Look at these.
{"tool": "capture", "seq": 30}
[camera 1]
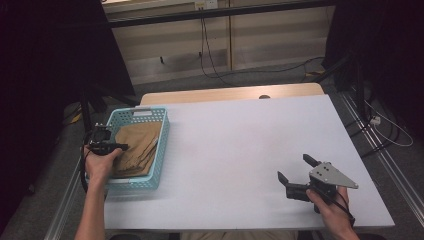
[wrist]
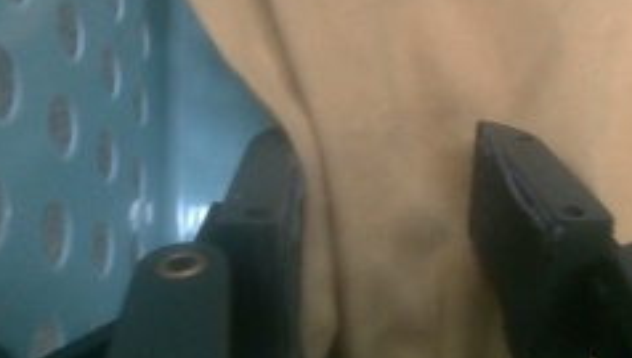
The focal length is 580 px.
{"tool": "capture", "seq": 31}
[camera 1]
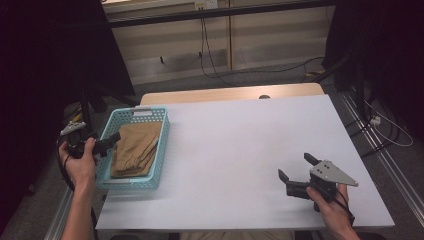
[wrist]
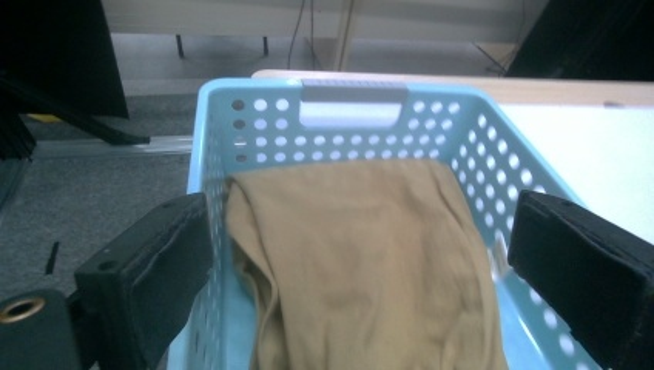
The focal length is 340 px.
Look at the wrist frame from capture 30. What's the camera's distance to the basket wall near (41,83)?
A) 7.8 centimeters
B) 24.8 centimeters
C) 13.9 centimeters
A

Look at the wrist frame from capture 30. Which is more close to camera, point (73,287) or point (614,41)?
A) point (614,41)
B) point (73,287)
B

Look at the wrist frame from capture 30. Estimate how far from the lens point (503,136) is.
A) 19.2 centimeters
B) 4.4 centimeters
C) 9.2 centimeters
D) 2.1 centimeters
C

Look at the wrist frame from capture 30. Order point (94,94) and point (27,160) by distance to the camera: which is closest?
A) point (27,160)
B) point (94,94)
A

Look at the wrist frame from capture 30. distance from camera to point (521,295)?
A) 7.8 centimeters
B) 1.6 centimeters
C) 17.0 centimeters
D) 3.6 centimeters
A

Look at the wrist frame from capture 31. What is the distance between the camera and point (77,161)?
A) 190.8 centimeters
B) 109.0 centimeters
B

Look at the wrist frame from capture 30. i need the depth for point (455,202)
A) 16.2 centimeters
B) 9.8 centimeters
B

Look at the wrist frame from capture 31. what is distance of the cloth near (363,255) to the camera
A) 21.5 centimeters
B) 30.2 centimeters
A

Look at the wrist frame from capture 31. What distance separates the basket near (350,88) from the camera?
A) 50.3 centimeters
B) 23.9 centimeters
B

